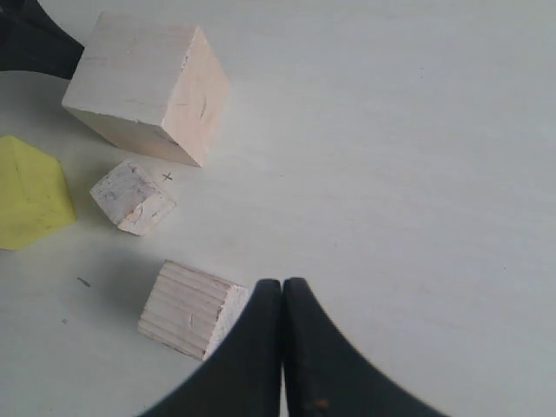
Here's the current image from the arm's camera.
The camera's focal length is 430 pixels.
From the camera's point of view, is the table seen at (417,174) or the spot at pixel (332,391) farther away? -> The table seen at (417,174).
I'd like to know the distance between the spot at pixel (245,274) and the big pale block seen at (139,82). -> 0.157 metres.
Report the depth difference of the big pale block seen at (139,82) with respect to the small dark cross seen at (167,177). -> -0.069 metres.
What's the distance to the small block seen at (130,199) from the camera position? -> 0.314 metres.
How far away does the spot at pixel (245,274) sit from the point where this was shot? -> 0.325 metres.
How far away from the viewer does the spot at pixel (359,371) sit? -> 0.073 metres.
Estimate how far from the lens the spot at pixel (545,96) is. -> 0.324 metres.
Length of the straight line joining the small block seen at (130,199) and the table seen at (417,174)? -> 0.214 metres.
